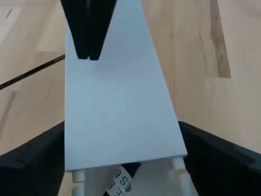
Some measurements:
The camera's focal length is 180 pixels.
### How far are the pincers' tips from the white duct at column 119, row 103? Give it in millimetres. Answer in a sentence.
Distance from the claw tips to the white duct at column 119, row 103 is estimated at 24 millimetres.

